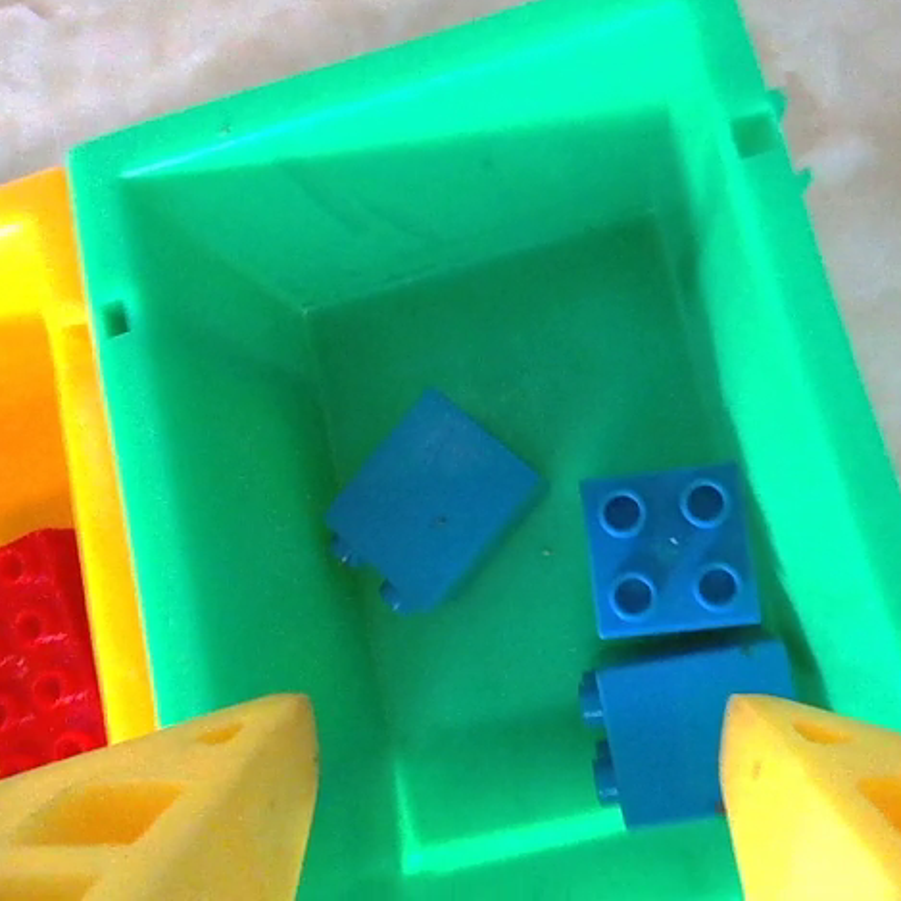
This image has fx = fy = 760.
When passing the blue brick at (657, 707) over to the red studded plastic brick at (12, 602), does the object travel leftward in the photo?
yes
If the red studded plastic brick at (12, 602) were pushed sideways toward the image's nearest edge, would it go right or left?
left
Working rightmost-first in the camera view, which should be grasped before the other, the blue brick at (657, 707) or the blue lego at (435, 496)?
the blue brick
Looking from the bottom of the picture upward, is the blue lego at (435, 496) seen earlier than the blue brick at (657, 707)?
no
